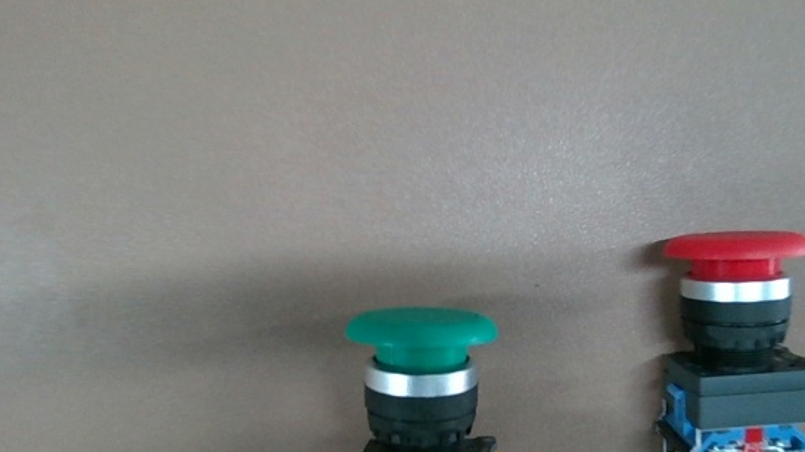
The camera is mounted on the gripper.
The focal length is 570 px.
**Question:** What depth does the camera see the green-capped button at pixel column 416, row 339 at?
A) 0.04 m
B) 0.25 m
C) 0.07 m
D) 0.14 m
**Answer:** D

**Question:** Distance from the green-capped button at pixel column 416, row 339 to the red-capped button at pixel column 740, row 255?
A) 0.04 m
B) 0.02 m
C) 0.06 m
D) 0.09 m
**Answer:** D

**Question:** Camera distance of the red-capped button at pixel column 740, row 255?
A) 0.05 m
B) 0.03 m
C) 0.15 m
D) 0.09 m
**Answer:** C

